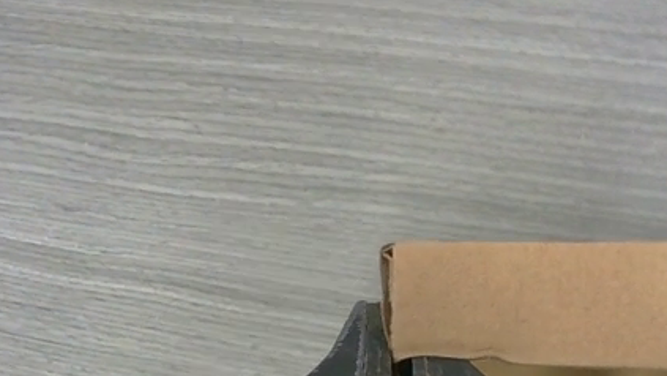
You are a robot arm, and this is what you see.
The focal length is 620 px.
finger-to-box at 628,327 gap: 0.055 metres
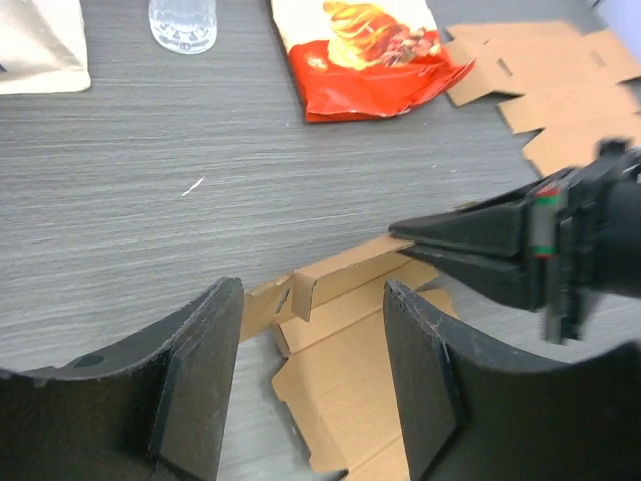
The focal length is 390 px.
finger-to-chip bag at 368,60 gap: 0.354 metres
